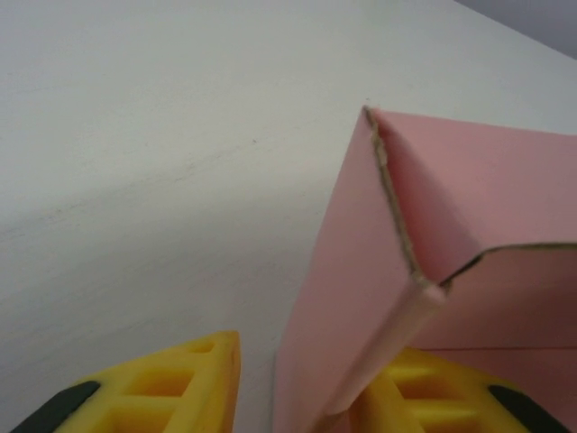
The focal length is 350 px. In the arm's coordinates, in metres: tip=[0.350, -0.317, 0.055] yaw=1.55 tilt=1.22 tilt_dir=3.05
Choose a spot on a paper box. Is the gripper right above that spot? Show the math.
Paper box: pixel (452, 216)
Spot straight below the gripper: (292, 347)
Error right in the picture: about 0.012 m
Error up in the picture: about -0.004 m
Picture right, in the arm's axes = (cos(yaw), sin(yaw)) = (cos(1.55), sin(1.55)) = (0.021, 1.000)
Picture up, in the arm's axes = (-sin(yaw), cos(yaw)) = (-1.000, 0.021)
Move = error right * picture right + error up * picture up = 0.012 * (0.021, 1.000) + (-0.004) * (-1.000, 0.021) = (0.004, 0.012) m
New position = tip + move = (0.350, -0.317) + (0.004, 0.012) = (0.354, -0.305) m
Distance to move = sqrt(0.004^2 + 0.012^2) = 0.013 m
Lined up (within 0.02 m)? 0.013 < 0.02, so yes
